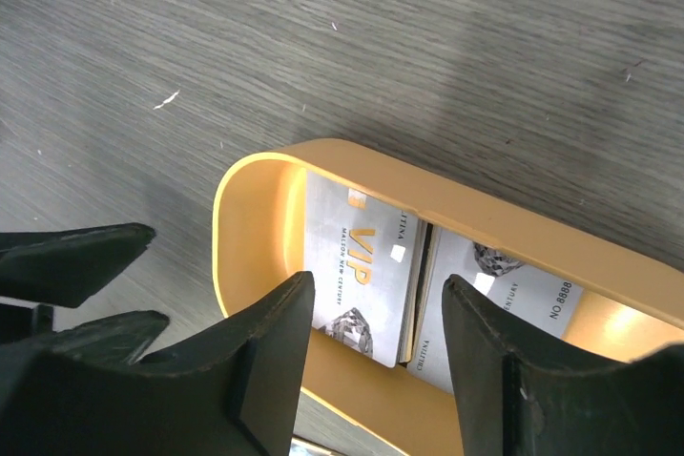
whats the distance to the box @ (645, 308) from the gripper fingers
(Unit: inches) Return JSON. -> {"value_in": 3.3}
